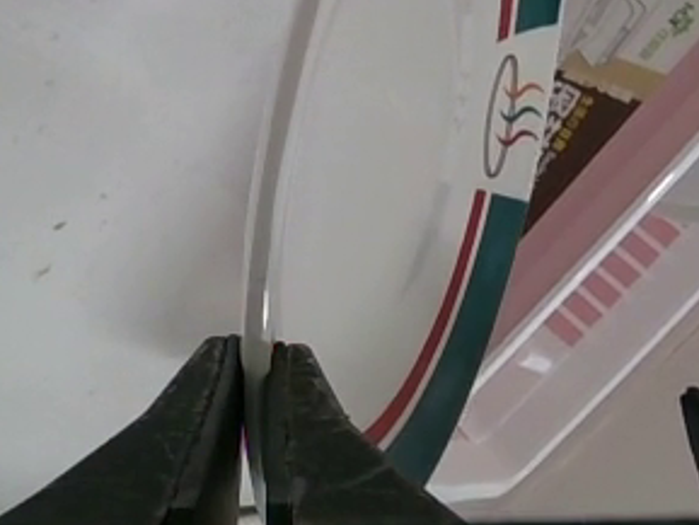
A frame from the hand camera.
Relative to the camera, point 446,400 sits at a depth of 25.3 centimeters.
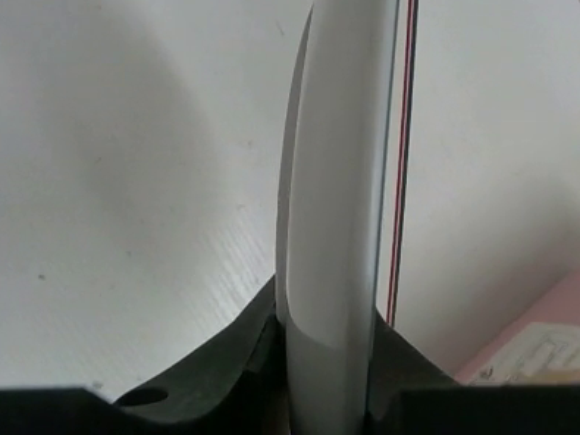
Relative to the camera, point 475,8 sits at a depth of 44.3 centimeters.
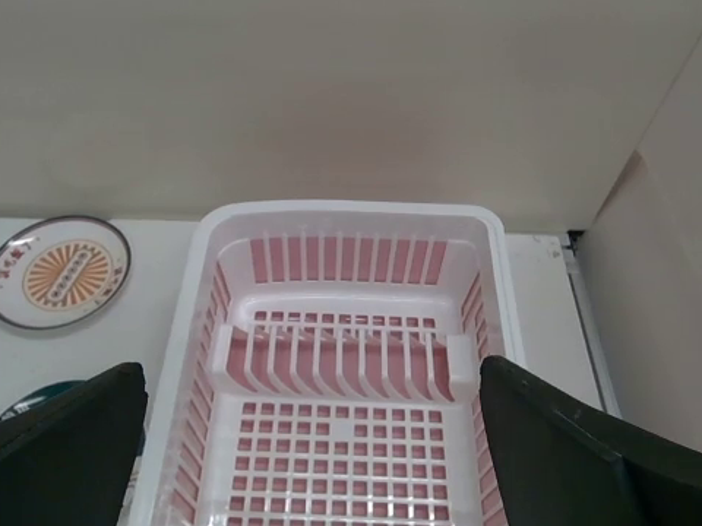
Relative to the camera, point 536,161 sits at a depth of 71.2 centimeters.
